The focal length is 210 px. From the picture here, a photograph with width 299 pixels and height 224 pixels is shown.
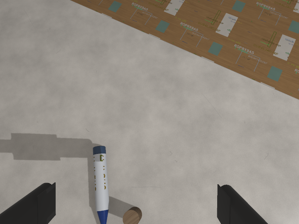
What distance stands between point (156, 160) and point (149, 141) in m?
0.03

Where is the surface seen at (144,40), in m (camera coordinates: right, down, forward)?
(-0.010, -0.123, 0.368)

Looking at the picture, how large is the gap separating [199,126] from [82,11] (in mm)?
299

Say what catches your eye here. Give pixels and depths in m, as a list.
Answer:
- cylinder (132, 216): 0.247 m
- marker (101, 183): 0.280 m

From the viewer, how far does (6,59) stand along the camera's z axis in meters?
0.37

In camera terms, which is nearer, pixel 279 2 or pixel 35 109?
pixel 35 109

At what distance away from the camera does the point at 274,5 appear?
3.939 ft

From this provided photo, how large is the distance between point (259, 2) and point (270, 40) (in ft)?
0.86

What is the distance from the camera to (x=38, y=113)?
336mm

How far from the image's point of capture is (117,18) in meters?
1.23

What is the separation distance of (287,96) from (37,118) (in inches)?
15.16

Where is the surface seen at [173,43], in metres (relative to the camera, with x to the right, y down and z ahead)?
(0.127, -0.372, 1.159)

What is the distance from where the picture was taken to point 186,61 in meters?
0.35

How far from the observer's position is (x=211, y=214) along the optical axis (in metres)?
0.28

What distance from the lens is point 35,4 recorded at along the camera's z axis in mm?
408

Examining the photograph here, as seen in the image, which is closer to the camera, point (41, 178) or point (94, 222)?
point (94, 222)

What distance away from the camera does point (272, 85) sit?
1049mm

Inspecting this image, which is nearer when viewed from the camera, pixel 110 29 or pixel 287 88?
pixel 110 29
